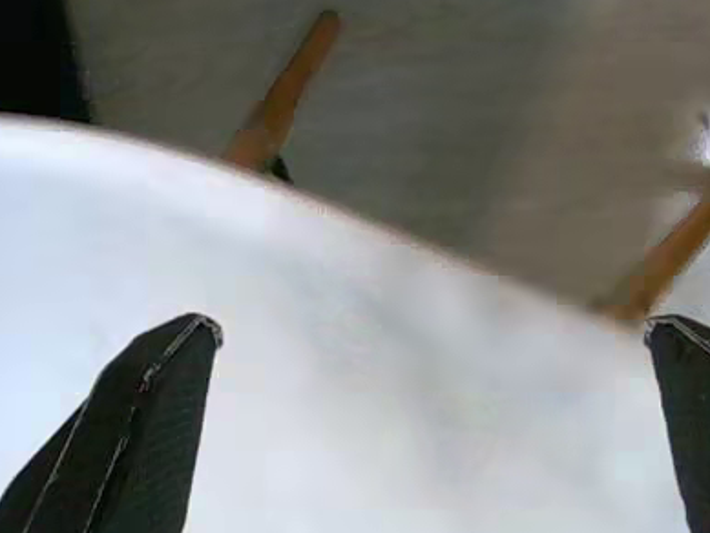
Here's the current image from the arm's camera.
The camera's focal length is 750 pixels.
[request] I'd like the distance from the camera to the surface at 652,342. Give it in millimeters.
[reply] About 110 mm
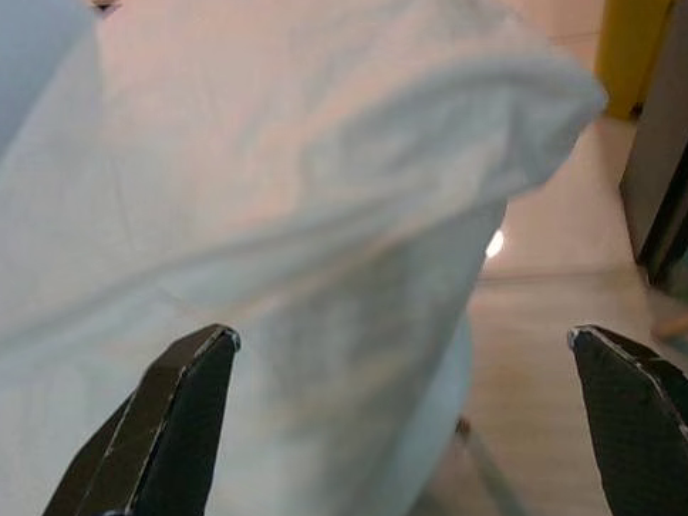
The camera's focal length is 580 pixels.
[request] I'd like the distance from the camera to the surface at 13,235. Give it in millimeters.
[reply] About 356 mm
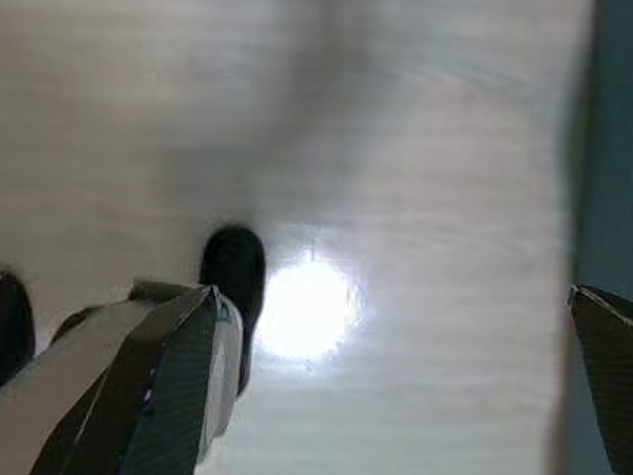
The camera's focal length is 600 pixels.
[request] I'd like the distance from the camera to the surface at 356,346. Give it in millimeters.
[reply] About 663 mm
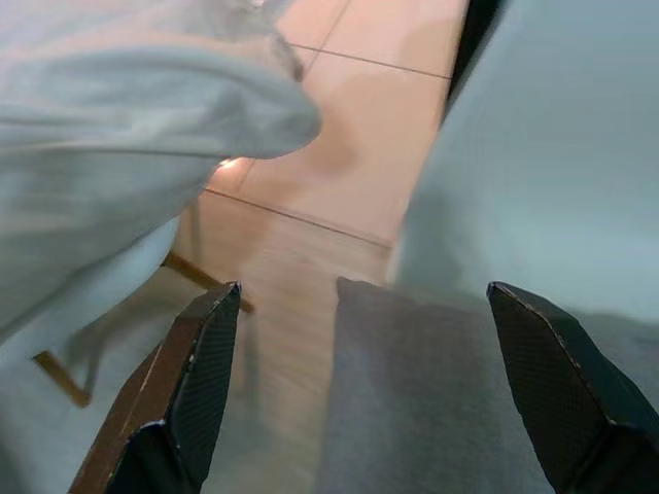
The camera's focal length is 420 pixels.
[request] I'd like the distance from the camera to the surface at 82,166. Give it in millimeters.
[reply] About 320 mm
